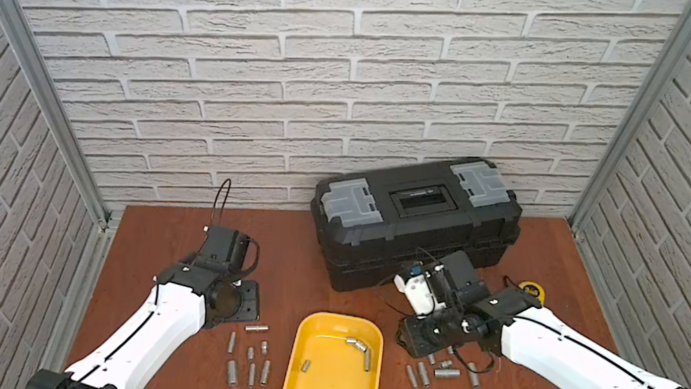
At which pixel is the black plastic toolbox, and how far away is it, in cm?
(372, 227), 97.4 cm
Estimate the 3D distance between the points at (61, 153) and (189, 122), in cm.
28.7
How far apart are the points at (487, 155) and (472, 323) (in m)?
0.64
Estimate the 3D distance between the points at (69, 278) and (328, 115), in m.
0.69
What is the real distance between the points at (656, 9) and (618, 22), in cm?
6.0
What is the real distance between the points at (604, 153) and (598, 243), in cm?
21.3
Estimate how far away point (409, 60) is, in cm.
96.6
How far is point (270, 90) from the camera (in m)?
1.02
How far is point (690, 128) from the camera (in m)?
0.91
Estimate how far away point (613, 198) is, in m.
1.14
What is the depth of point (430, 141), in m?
1.11
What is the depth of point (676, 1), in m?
0.87
